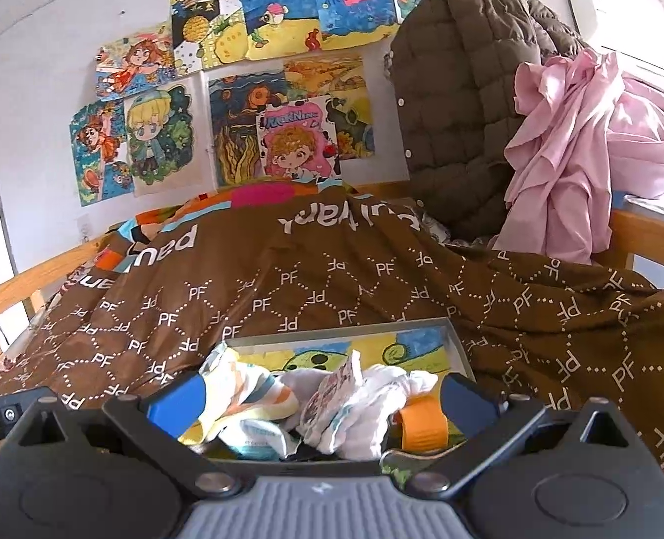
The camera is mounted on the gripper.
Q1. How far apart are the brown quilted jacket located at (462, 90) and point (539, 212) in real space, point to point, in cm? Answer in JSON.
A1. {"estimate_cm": 38.8}

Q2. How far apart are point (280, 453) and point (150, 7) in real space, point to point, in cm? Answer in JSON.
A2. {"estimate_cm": 142.9}

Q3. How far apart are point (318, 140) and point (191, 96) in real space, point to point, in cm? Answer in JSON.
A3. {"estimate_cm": 46.1}

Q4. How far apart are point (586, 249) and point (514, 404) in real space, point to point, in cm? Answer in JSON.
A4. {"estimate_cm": 44.4}

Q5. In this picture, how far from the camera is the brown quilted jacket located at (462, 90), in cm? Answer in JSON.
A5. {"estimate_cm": 71.1}

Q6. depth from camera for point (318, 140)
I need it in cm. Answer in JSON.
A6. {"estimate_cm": 113.5}

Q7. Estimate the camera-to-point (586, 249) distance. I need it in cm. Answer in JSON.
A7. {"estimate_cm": 40.8}

